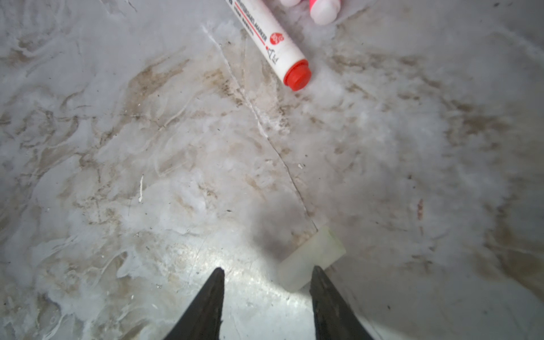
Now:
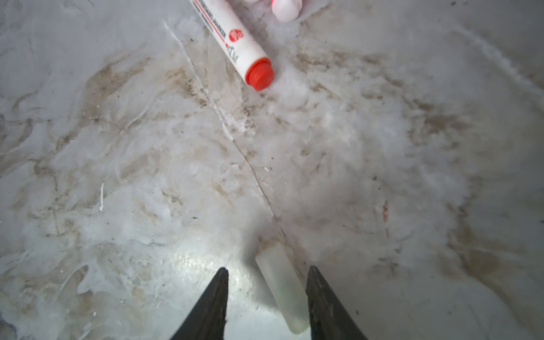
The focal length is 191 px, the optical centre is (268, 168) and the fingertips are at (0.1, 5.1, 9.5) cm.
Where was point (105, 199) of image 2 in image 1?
[144, 191]
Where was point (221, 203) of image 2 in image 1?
[255, 197]
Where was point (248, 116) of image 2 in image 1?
[283, 115]
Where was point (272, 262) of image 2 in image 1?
[303, 256]
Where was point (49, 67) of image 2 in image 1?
[94, 68]
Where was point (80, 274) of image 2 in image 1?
[120, 260]
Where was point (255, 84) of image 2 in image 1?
[293, 85]
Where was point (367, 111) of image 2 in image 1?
[403, 111]
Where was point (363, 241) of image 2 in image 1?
[396, 238]
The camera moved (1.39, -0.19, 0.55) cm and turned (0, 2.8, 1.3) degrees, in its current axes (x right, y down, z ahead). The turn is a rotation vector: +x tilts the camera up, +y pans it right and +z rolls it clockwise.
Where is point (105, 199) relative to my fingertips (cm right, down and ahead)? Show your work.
Match in image 1: (144, 191)
Lens distortion: small
Corrected for the turn = (144, 191) rotated by (0, -2.8, -1.3) degrees = (131, 195)
Shift in x = 131 - 105 = 26 px
Pixels from centre = 131 - 268 = -137 px
Depth = (focal length · move right - pixels from centre · move ahead) / shift = (191 · 1.39 - (-137) · 0.55) / 26 = (265.49 - (-75.35)) / 26 = 340.84 / 26 = 13.1 cm
Right of the camera = (x - centre x) · depth / focal length = (105 - 268) · 13.1 / 191 = -11.2 cm
Down from the camera = (y - centre y) · depth / focal length = (199 - 168) · 13.1 / 191 = 2.1 cm
From the fingertips = (right, down, depth) - fingertips = (-11.2, 2.1, 13.1) - (0.1, 5.1, 9.5) = (-11.3, -3.0, 3.6) cm
Would closing now pinch that exact spot? no
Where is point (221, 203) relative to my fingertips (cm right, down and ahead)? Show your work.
Match in image 1: (255, 197)
Lens distortion: small
Corrected for the turn = (255, 197) rotated by (0, -2.8, -1.3) degrees = (246, 198)
Shift in x = 246 - 221 = 25 px
Pixels from centre = 246 - 268 = -22 px
Depth = (focal length · move right - pixels from centre · move ahead) / shift = (191 · 1.39 - (-22) · 0.55) / 25 = (265.49 - (-12.1)) / 25 = 277.59 / 25 = 11.1 cm
Right of the camera = (x - centre x) · depth / focal length = (221 - 268) · 11.1 / 191 = -2.7 cm
Down from the camera = (y - centre y) · depth / focal length = (203 - 168) · 11.1 / 191 = 2.0 cm
From the fingertips = (right, down, depth) - fingertips = (-2.7, 2.0, 11.1) - (0.1, 5.1, 9.5) = (-2.8, -3.1, 1.6) cm
Would closing now pinch that exact spot? no
